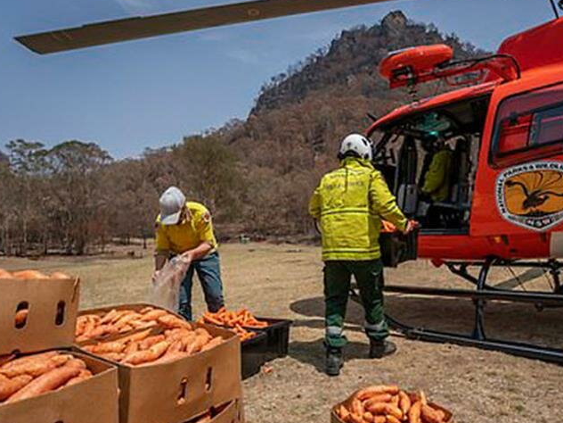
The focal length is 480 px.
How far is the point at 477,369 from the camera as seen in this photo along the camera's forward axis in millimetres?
4105

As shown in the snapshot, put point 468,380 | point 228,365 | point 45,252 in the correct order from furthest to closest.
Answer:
point 45,252, point 468,380, point 228,365

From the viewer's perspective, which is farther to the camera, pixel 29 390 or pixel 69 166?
pixel 69 166

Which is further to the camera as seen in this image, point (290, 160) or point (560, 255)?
point (290, 160)

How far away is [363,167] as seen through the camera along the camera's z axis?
14.6ft

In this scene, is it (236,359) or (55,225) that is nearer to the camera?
(236,359)

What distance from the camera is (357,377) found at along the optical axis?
4.12m

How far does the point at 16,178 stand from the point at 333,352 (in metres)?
31.8

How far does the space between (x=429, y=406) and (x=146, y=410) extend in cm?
158

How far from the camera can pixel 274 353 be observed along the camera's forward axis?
4.67 m

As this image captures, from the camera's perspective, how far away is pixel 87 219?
100.0 feet

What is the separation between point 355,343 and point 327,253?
138cm

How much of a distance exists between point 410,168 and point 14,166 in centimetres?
3113

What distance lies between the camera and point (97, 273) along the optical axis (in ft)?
49.2

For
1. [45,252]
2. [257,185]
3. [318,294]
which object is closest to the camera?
[318,294]

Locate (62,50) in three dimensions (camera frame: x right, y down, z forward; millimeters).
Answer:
(-1839, -1361, 4187)

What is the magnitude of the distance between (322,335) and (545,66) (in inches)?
153

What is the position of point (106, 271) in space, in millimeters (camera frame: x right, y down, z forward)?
(-5363, 1850, 15316)

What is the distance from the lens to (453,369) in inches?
165

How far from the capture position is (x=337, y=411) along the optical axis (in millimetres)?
2860

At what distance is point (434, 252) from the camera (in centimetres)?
547

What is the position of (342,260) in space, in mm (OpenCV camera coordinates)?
(546, 430, 4238)

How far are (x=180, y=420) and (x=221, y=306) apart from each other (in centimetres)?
301
